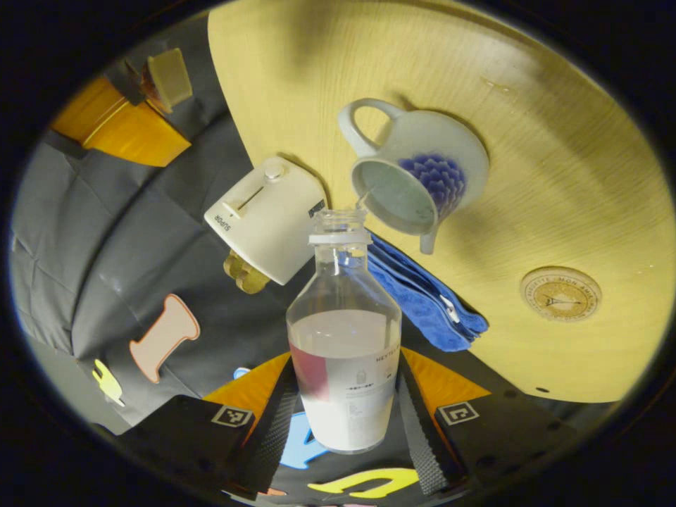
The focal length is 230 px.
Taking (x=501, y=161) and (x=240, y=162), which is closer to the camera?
(x=501, y=161)

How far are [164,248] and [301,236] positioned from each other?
1.073ft

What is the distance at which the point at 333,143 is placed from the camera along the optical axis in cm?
22.8

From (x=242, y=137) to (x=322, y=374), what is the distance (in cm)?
43.5

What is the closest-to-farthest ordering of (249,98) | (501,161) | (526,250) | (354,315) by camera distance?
1. (354,315)
2. (501,161)
3. (526,250)
4. (249,98)

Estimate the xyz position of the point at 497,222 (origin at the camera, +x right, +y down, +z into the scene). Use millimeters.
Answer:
(144, -33, 165)

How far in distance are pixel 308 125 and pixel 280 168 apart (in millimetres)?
87

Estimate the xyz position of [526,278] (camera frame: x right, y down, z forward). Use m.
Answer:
(0.204, 0.029, 0.179)

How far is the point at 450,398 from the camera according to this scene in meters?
0.072

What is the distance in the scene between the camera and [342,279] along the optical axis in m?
0.105

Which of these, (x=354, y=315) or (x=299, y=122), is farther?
(x=299, y=122)

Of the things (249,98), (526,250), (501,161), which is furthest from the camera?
(249,98)

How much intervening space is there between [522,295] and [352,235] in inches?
9.80

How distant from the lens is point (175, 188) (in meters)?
0.374

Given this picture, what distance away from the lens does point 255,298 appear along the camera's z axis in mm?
438

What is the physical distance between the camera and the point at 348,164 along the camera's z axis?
246 mm

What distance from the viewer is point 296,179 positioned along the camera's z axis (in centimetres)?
29.3

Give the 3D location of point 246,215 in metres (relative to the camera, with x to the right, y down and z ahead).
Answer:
(-0.117, -0.056, 0.270)

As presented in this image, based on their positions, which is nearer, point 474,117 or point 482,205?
point 474,117

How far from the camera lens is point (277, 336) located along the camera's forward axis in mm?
421

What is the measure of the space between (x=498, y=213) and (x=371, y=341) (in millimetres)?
164

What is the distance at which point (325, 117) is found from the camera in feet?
0.647

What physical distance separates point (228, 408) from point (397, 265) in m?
0.305
